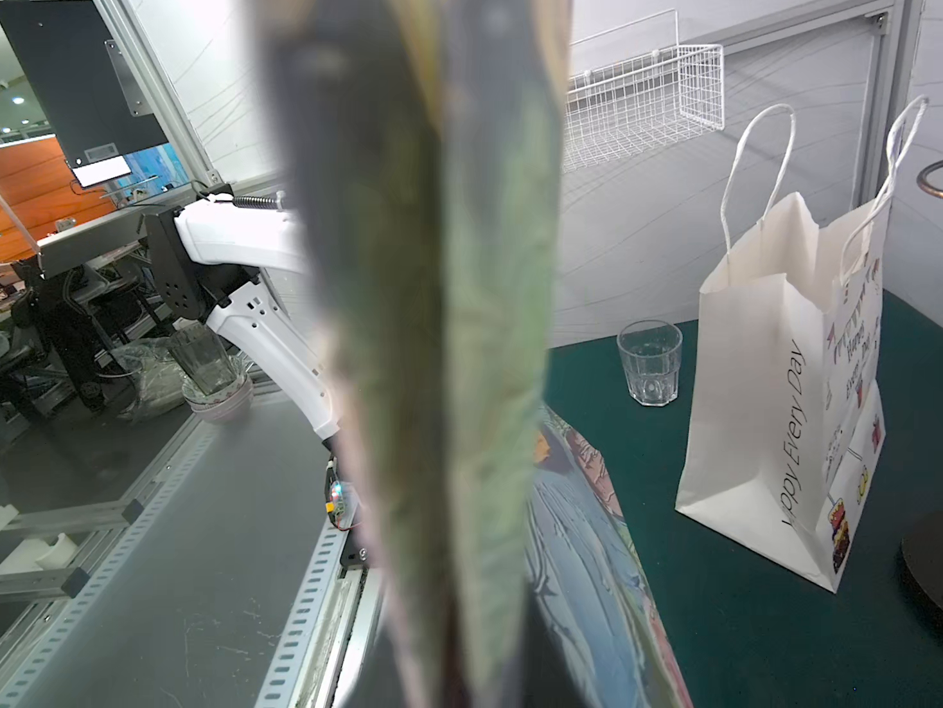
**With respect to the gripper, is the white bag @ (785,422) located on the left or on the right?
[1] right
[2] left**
1

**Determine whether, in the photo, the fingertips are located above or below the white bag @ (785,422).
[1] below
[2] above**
1

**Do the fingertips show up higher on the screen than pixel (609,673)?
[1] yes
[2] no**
1

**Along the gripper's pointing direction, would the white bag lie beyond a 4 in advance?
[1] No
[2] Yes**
2

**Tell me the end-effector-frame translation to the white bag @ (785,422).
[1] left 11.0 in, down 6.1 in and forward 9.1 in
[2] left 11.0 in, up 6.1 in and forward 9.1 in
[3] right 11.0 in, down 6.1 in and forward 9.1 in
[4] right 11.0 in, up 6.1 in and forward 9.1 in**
3

